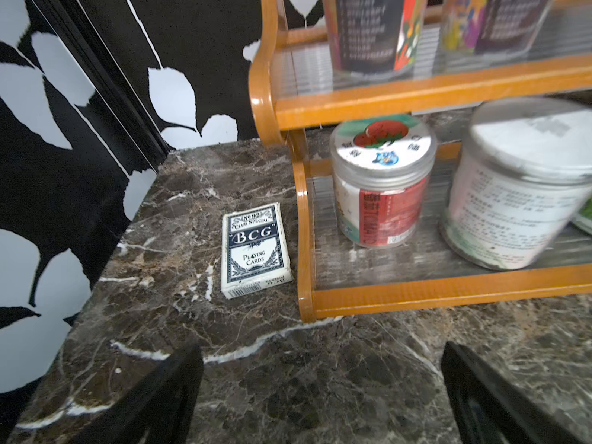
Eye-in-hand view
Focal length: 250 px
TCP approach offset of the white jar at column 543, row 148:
8.8 cm.
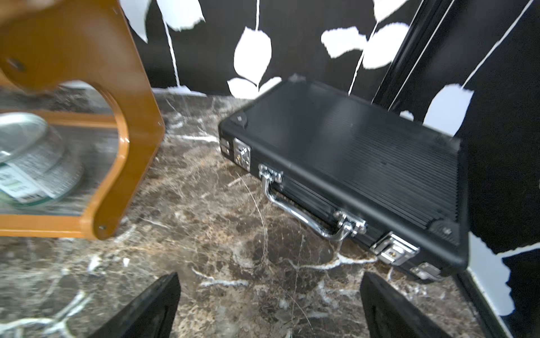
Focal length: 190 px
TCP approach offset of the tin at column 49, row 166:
11.4 cm.
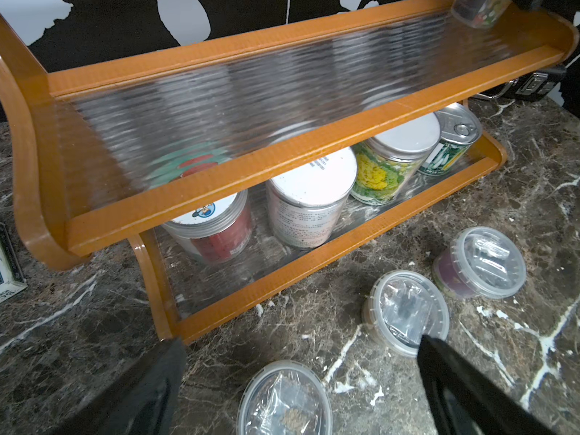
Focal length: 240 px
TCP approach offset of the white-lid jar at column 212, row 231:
11.4 cm.
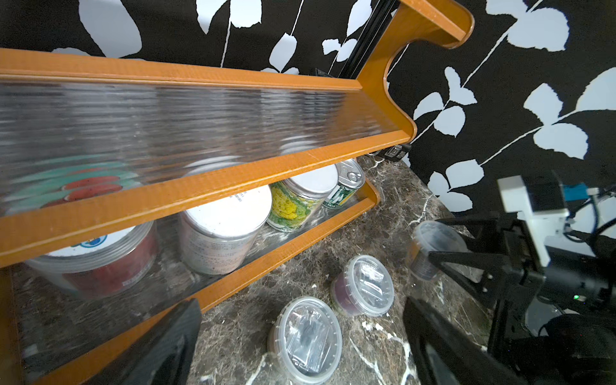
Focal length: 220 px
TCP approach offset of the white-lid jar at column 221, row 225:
8.6 cm.
